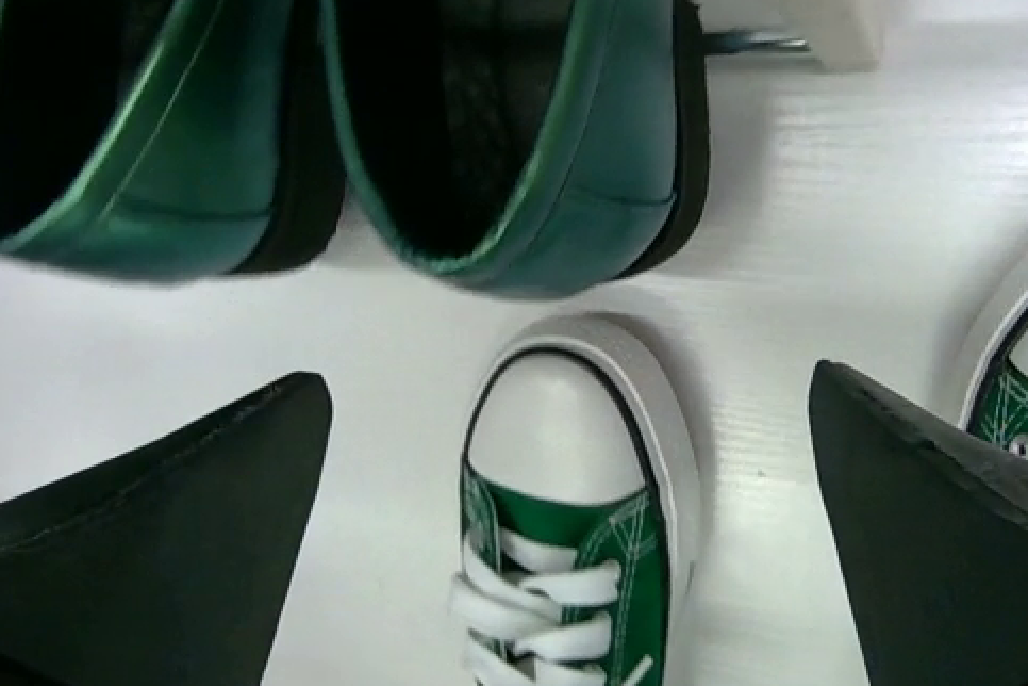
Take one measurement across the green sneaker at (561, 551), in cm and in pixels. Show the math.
True size ~ 8.0 cm
Endpoints: (464, 543), (691, 562)
Size in pixels = sqrt((691 - 464)**2 + (562 - 543)**2) = 228 px
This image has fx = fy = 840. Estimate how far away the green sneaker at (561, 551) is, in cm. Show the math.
Depth = focal length * true size / size in pixels = 840 * 8.0 / 228 = 29.5 cm
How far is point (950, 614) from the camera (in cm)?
9.1
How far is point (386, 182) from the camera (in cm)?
19.9
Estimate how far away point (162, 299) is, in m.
0.390
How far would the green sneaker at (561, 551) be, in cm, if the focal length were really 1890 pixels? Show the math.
Depth = focal length * true size / size in pixels = 1890 * 8.0 / 228 = 66.3 cm
